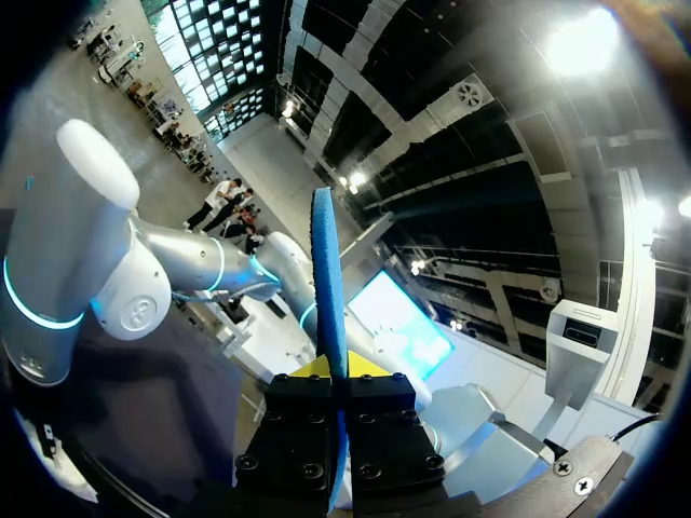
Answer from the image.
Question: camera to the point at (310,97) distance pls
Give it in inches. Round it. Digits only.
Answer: 209

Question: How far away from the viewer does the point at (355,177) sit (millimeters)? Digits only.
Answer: 6439

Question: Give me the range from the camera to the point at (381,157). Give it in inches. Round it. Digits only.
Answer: 196

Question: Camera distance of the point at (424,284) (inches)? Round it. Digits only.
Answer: 282

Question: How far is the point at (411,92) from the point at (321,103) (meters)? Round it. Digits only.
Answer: 3.06

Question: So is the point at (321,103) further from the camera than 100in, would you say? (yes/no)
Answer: yes

